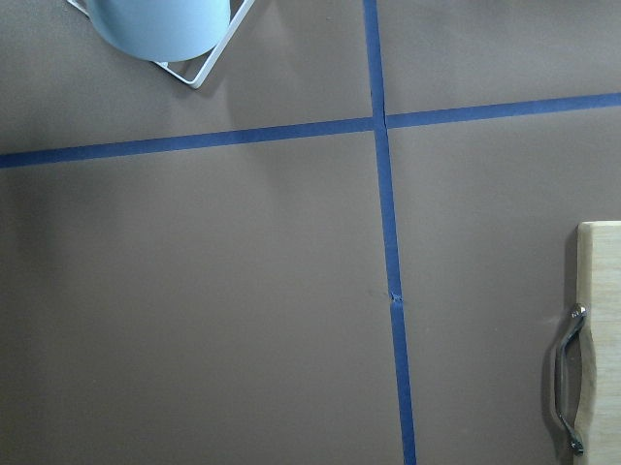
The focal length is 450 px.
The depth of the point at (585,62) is 0.336 m.
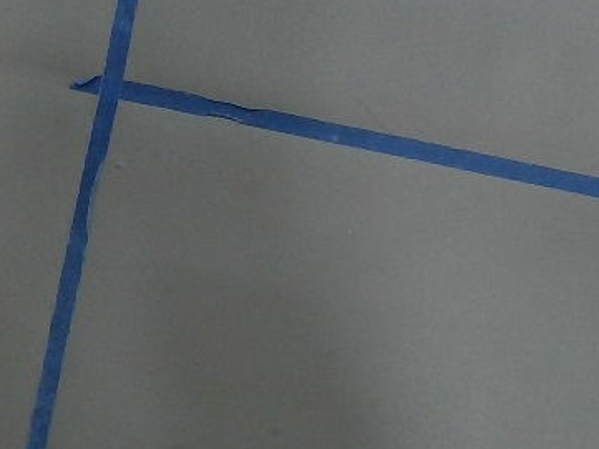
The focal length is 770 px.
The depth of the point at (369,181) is 0.382 m.
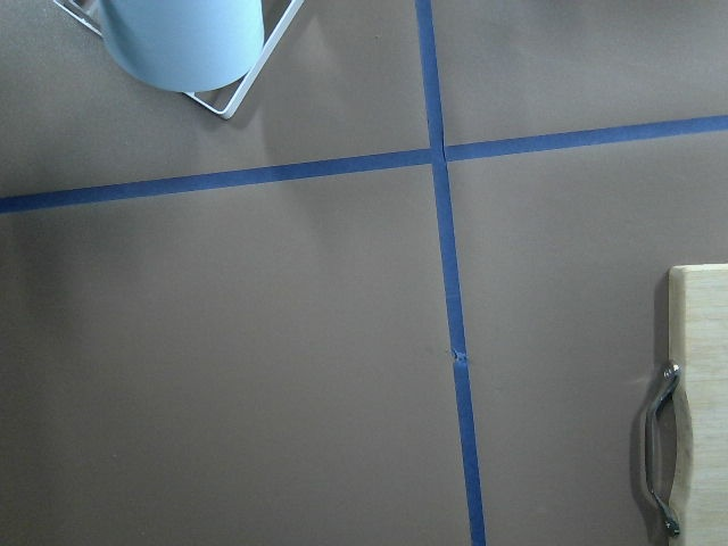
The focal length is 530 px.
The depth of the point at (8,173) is 0.344 m.
